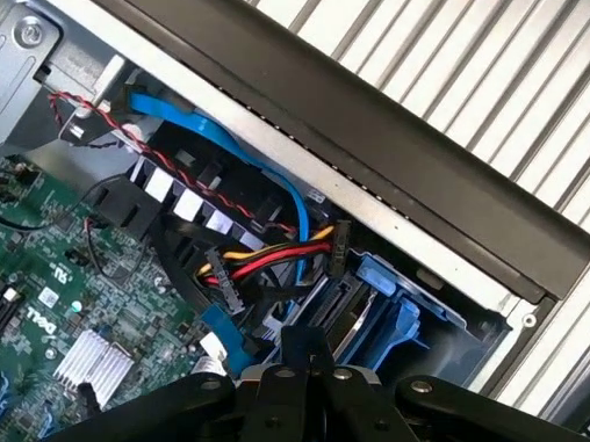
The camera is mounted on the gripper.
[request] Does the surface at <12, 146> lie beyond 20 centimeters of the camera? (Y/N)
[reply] Y
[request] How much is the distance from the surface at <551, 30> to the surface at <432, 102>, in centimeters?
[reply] Estimated: 10.3 centimeters.
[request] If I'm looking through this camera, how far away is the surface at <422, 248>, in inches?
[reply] Estimated at 7.1 inches.
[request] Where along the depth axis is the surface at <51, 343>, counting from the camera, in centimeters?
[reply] Roughly 33.8 centimeters.
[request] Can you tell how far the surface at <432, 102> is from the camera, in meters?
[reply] I'd say 0.355 meters.
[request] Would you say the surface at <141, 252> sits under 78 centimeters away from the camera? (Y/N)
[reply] Y
